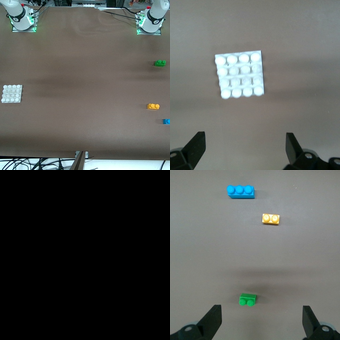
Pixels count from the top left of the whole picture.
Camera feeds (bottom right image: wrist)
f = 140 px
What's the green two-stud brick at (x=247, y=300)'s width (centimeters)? 6 cm
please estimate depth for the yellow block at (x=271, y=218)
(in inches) 20 in
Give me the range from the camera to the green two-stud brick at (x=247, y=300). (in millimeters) 545 mm
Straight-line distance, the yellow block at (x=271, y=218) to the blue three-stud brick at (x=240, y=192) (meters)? 0.14 m
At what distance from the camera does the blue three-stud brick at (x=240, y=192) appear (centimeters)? 48 cm
